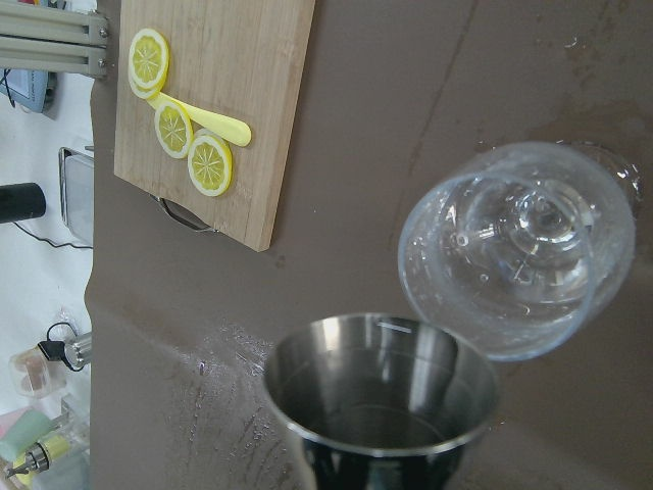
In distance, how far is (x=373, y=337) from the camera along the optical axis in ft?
0.674

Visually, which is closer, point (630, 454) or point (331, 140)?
point (630, 454)

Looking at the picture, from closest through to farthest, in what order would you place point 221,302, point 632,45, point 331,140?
1. point 632,45
2. point 331,140
3. point 221,302

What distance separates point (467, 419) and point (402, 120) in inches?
9.71

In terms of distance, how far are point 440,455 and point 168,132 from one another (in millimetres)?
430

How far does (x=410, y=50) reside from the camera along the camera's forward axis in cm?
34.9

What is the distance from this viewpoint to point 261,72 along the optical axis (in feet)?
1.346

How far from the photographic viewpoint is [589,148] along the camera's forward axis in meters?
0.298

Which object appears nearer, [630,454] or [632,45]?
[632,45]

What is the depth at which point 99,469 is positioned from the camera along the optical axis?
0.817 metres

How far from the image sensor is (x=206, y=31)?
43.5cm

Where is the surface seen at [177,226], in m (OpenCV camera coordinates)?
(-0.174, -0.025, 0.550)

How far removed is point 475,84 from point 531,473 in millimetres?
297

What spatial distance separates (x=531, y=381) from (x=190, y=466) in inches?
19.32

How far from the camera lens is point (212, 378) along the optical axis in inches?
22.65

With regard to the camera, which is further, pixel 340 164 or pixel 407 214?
pixel 340 164

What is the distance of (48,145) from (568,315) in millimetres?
950

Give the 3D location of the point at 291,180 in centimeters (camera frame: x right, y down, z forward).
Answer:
(-3.3, -6.3, 44.0)

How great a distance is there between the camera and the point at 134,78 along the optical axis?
0.489 meters

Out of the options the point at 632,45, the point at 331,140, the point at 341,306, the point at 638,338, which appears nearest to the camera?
the point at 632,45

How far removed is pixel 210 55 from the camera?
43.9 centimetres

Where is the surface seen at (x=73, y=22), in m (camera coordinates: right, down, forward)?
(-0.269, -0.239, 0.502)

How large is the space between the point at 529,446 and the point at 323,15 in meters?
0.376
